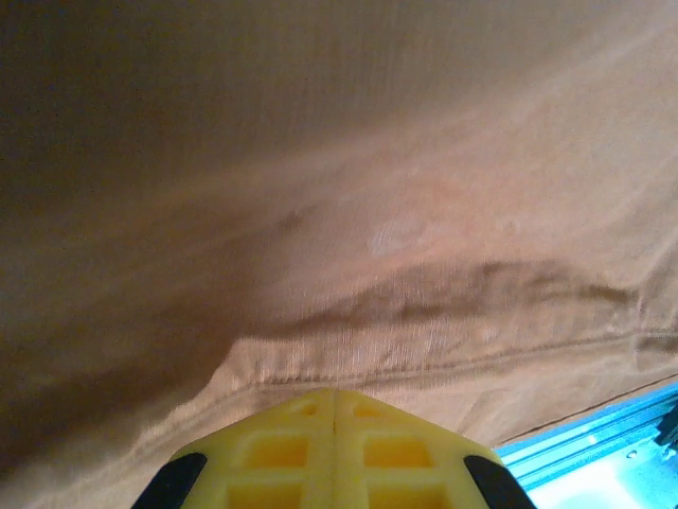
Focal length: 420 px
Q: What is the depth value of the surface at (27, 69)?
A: 61 millimeters from the camera.
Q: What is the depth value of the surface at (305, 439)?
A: 72 millimeters from the camera.
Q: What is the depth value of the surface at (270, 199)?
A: 84 millimeters from the camera.
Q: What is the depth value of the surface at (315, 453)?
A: 67 millimeters from the camera.
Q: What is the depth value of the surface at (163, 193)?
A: 78 millimeters from the camera.
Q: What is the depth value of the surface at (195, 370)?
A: 105 millimeters from the camera.
